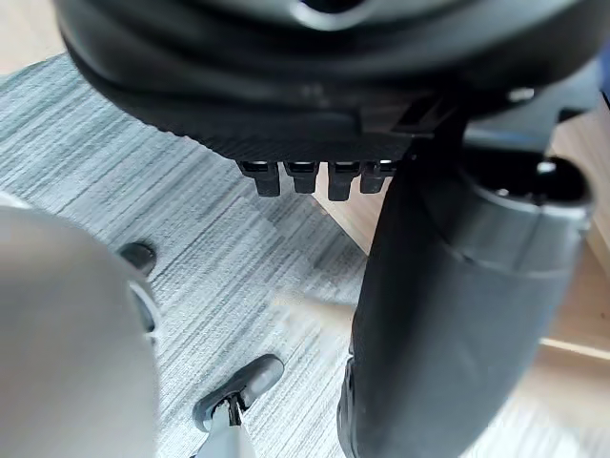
the point at (237,321) depth estimate: 58.2cm.
the point at (58,155) depth estimate: 47.3cm.
the point at (209,390) depth estimate: 55.7cm.
